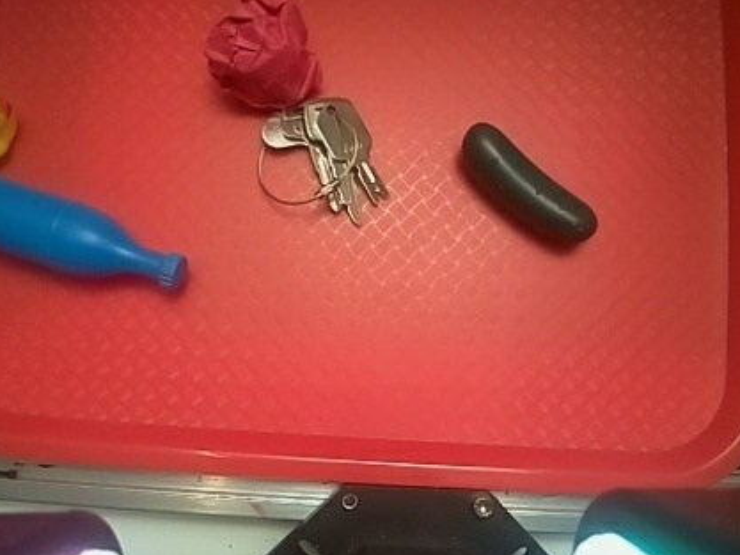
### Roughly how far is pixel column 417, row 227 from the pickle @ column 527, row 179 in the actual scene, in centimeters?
about 5.2 cm

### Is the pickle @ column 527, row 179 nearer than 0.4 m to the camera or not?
yep

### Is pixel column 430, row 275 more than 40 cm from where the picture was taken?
nope

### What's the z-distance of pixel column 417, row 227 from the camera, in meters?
about 0.276 m

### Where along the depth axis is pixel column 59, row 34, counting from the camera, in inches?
about 11.0 in

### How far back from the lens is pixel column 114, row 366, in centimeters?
about 25.8 cm

